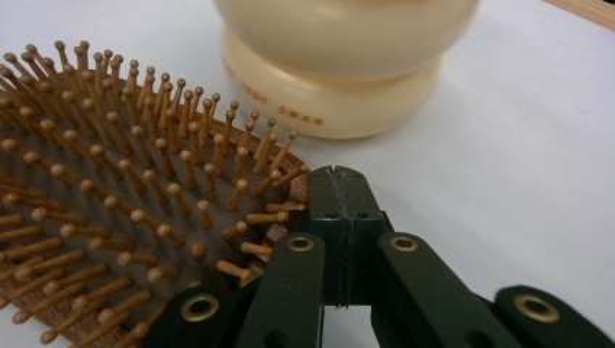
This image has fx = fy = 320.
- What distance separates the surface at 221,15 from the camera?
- ~0.115 metres
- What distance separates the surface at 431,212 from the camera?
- ~0.127 metres
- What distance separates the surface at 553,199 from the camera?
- ~0.135 metres
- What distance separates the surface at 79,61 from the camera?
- ~0.099 metres
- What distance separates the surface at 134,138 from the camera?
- ~0.103 metres
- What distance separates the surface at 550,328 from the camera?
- ~0.048 metres
